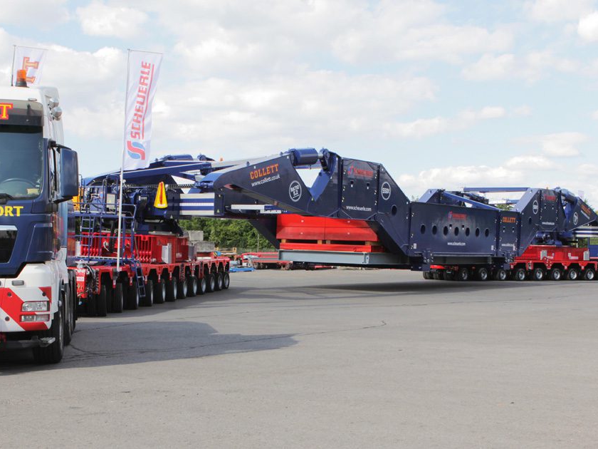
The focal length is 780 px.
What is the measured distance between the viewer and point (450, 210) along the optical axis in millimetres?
29423

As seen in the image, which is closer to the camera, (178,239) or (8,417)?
(8,417)

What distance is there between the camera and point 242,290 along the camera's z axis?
2743 centimetres

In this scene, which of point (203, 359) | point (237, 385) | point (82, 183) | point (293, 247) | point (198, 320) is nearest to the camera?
point (237, 385)

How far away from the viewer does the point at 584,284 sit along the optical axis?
3622cm

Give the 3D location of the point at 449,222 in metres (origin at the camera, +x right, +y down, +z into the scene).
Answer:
(5.57, -0.09, 29.41)

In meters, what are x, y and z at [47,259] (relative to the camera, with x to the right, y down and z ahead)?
(-2.97, 0.42, 9.09)

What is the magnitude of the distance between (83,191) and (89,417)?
1375cm

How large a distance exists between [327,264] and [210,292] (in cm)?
407

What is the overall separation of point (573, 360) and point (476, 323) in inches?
215

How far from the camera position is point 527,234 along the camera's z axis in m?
34.5

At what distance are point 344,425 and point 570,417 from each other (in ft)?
7.05

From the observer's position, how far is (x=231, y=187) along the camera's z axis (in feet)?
67.3

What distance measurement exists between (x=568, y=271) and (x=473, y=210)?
1267 cm

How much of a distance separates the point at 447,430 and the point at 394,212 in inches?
789

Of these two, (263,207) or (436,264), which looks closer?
(263,207)

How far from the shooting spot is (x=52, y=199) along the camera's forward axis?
9211 millimetres

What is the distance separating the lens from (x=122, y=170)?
18938mm

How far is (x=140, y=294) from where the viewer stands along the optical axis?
19.6 m

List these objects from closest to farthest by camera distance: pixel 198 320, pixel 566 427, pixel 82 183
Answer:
pixel 566 427 < pixel 198 320 < pixel 82 183

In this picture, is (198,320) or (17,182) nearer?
(17,182)

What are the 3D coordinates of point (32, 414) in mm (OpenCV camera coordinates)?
(-2430, 1731, 7015)

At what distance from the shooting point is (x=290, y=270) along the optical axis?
48.9m
